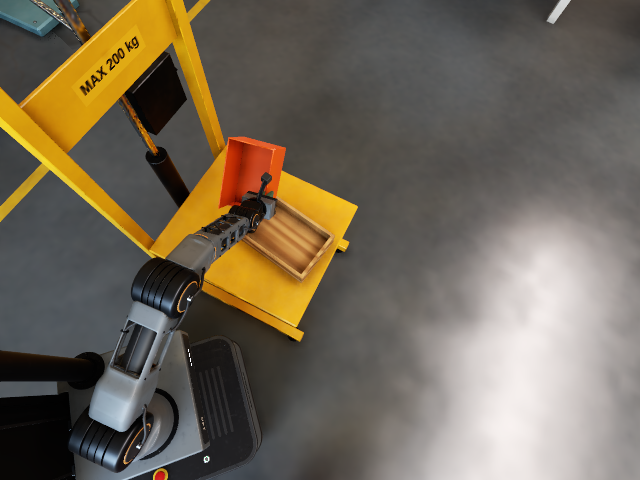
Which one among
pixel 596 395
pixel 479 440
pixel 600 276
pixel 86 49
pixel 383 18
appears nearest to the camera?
pixel 86 49

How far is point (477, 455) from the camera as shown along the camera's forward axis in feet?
4.904

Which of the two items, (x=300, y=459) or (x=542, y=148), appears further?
(x=542, y=148)

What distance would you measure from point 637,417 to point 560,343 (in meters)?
0.421

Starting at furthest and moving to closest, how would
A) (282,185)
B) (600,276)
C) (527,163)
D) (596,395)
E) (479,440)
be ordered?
1. (527,163)
2. (600,276)
3. (596,395)
4. (479,440)
5. (282,185)

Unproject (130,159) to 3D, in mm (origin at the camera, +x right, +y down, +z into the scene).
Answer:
(-1013, -430, 1905)

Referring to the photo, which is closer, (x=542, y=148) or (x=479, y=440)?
(x=479, y=440)

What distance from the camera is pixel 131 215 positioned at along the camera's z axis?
70.38 inches

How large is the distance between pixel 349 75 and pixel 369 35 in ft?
1.274

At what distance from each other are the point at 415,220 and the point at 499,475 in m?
1.176

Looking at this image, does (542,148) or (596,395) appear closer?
(596,395)

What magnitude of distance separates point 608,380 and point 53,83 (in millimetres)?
2297

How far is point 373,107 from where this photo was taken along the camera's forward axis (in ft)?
7.040

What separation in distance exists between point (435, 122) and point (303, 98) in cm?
80.4

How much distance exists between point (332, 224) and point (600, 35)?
2654 millimetres

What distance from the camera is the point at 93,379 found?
0.889 metres

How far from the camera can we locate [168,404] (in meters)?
0.866

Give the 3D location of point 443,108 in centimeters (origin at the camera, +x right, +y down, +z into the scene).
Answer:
(75.5, -80.4, 217.9)

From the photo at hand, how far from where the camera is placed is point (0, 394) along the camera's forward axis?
4.796 ft

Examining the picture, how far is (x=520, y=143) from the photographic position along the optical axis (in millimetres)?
2119

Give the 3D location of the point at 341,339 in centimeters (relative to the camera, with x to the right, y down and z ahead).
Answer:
(9.9, 45.6, 163.3)

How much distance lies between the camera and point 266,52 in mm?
2252

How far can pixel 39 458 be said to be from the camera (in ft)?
2.412
